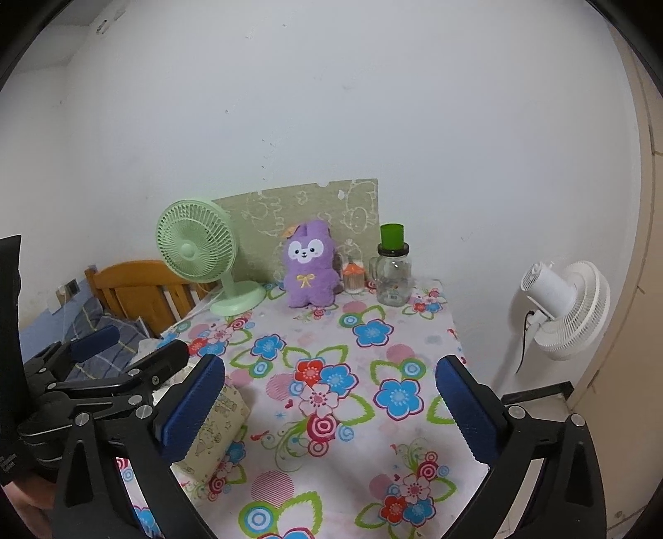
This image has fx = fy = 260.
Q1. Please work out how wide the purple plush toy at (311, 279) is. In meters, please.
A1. 0.12 meters.

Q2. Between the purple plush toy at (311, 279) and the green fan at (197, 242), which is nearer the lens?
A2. The green fan.

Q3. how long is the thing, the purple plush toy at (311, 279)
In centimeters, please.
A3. 22 centimeters.

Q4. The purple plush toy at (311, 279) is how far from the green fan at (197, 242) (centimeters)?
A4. 29 centimeters.

